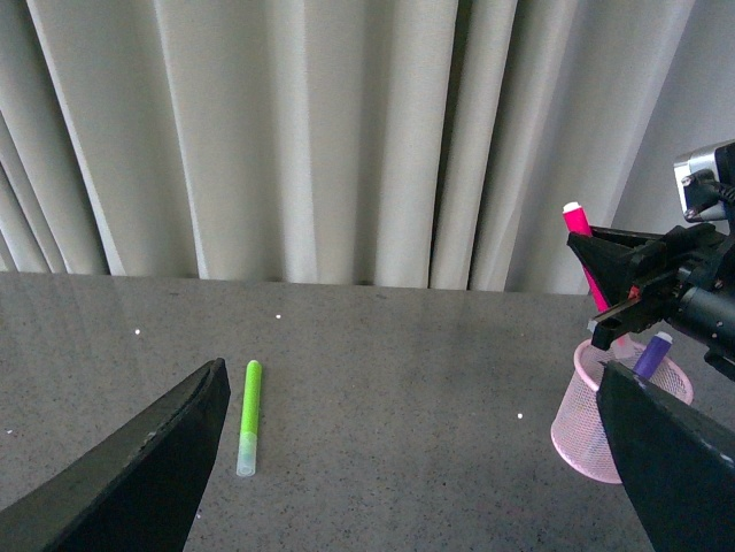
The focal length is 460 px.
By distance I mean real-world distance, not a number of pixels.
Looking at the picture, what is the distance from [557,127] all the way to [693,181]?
333 mm

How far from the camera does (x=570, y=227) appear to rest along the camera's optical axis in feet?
1.061

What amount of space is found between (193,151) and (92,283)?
0.255m

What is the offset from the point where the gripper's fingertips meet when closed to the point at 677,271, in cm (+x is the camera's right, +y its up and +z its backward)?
(17.9, 2.8, -17.4)

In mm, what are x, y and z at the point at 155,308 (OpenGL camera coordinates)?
(-276, -34, -595)

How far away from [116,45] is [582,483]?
0.659m

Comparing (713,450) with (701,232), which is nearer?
(713,450)

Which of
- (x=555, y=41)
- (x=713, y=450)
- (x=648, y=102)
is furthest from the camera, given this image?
(x=648, y=102)

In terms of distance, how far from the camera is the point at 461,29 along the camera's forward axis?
50.5 cm

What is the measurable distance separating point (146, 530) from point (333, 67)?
0.518 metres

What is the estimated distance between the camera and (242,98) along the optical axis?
0.547 m

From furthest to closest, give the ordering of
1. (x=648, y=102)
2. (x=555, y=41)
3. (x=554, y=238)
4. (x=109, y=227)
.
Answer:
(x=554, y=238), (x=109, y=227), (x=648, y=102), (x=555, y=41)

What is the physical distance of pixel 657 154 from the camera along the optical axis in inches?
23.66

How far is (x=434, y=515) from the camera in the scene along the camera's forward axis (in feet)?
1.217

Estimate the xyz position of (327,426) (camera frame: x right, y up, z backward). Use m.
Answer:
(-0.038, -0.138, -0.443)

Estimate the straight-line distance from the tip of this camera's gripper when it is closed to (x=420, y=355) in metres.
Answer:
0.446

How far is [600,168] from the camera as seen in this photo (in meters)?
0.575

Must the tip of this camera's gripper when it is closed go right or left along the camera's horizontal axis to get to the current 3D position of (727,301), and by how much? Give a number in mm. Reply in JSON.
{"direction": "right", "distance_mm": 193}

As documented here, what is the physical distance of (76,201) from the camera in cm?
59.9

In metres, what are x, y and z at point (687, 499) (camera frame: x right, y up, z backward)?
(0.053, -0.036, -0.076)

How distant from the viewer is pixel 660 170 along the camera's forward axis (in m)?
0.607

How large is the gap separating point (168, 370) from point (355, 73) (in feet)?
1.294

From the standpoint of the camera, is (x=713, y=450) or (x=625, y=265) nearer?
(x=713, y=450)

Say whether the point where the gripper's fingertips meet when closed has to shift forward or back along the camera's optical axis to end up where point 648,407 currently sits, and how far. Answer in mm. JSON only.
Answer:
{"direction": "back", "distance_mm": 18}

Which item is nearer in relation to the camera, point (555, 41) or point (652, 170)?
point (555, 41)

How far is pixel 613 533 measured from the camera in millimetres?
367

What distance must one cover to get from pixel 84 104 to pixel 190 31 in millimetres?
153
